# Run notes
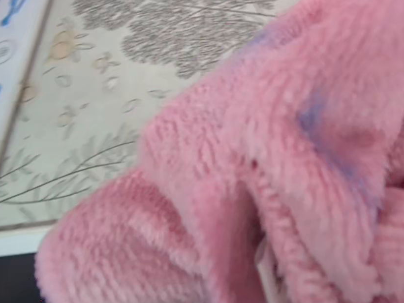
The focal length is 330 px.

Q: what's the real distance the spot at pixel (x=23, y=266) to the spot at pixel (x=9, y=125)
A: 5.0 centimetres
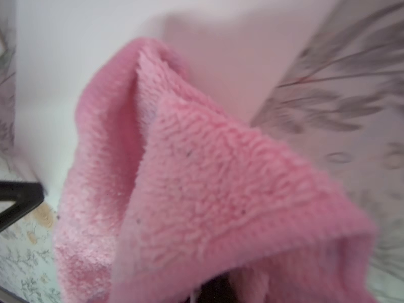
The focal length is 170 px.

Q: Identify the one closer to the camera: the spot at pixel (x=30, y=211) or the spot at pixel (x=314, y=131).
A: the spot at pixel (x=314, y=131)
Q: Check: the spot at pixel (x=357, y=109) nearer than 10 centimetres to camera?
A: yes
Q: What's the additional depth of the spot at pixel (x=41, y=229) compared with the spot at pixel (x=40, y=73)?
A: 5.3 centimetres
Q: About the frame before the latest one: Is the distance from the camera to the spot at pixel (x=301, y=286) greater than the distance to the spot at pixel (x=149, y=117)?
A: no
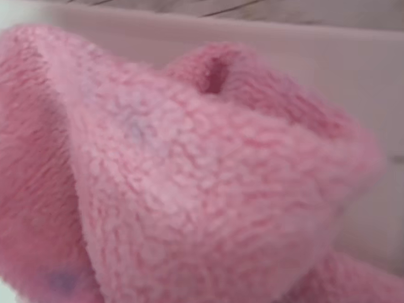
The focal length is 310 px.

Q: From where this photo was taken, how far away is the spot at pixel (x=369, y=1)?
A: 10.1 centimetres
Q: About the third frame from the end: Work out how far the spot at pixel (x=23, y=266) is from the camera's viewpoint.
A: 13.2 centimetres
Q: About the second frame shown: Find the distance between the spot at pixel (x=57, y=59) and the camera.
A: 8.9 centimetres
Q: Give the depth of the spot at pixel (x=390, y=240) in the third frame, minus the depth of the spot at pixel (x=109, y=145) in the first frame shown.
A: -3.2 centimetres
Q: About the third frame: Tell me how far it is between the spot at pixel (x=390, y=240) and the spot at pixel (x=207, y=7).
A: 8.7 centimetres
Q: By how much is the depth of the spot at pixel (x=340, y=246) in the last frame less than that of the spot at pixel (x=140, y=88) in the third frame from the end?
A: 3.2 centimetres
